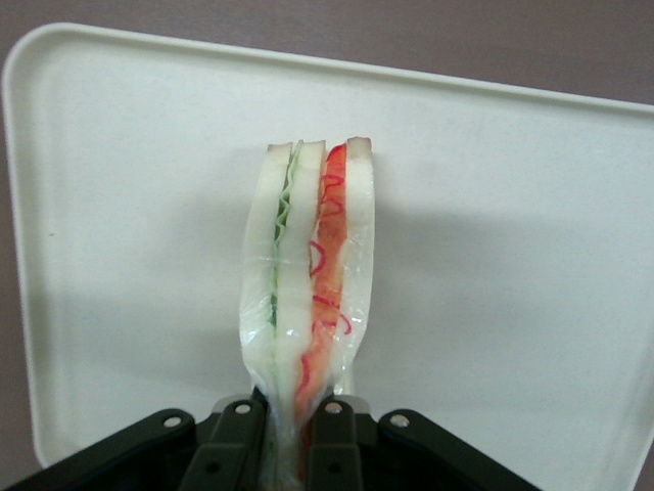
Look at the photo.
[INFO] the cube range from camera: Not in this picture.
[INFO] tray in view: Yes.
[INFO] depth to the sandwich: 13.3 centimeters.
